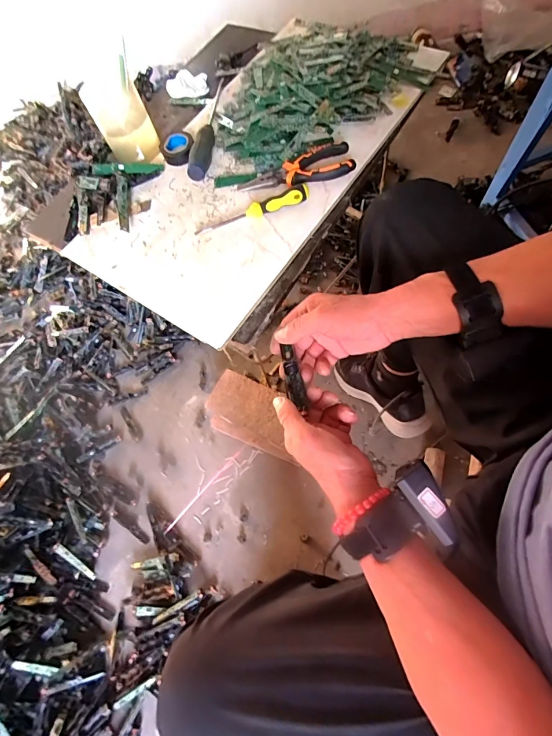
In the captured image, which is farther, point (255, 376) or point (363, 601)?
point (255, 376)

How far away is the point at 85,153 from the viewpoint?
1103 millimetres

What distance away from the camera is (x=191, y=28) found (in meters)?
1.057

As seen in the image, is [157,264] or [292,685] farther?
[157,264]

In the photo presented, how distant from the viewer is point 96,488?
32.07 inches

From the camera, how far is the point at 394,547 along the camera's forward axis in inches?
11.91

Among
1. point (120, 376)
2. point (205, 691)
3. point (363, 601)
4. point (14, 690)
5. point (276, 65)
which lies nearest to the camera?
point (205, 691)

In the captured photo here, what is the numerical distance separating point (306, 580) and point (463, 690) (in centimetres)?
16.8

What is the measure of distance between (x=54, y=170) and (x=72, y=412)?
0.790 m

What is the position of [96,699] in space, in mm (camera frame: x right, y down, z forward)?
(-314, 582, 652)

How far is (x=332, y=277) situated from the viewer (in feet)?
3.132

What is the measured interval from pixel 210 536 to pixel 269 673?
511 mm

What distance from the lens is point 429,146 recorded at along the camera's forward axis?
98.7 cm

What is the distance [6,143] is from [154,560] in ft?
4.329

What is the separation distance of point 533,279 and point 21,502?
0.954 metres

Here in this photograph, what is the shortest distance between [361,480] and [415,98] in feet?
1.757

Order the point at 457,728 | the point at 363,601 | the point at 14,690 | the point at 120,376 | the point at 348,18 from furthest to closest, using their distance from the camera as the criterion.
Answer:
1. the point at 348,18
2. the point at 120,376
3. the point at 14,690
4. the point at 363,601
5. the point at 457,728

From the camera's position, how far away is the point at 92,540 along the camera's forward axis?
763mm

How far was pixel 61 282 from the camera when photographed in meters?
1.020

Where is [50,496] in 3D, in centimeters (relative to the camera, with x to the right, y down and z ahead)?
(-48.3, 27.5, 79.7)

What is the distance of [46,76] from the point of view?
1124 millimetres

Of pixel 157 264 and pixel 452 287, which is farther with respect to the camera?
pixel 157 264

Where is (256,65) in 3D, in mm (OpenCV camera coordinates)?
(-32, -487, 598)
